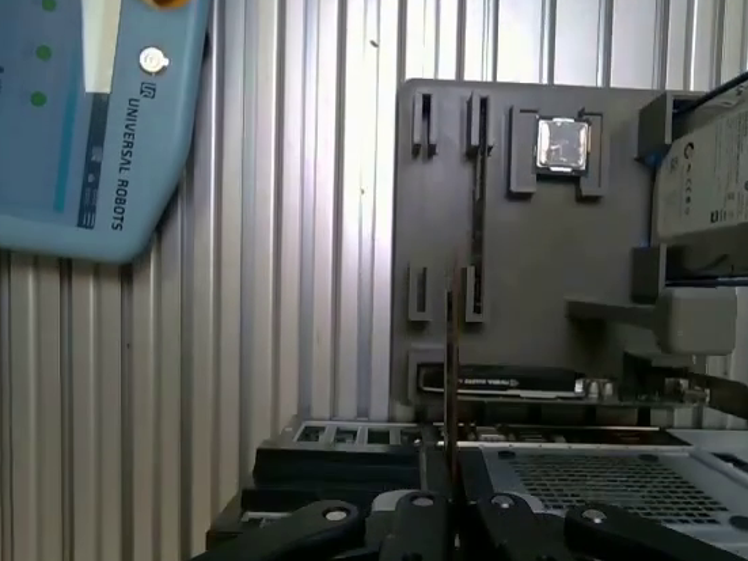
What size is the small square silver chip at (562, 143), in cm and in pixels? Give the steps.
True span ≈ 3.4 cm
Opposite edges: (562, 118), (562, 173)
Apparent span = 173 − 118 = 55 px
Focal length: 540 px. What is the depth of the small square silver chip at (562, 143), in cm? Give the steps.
Depth = focal length × true span ÷ apparent span = 540 × 3.4 ÷ 55 = 33.4 cm
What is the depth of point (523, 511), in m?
0.105
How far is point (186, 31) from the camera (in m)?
0.316
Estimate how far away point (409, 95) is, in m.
0.348
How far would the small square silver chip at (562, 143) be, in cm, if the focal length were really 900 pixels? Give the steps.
Depth = focal length × true span ÷ apparent span = 900 × 3.4 ÷ 55 = 55.6 cm
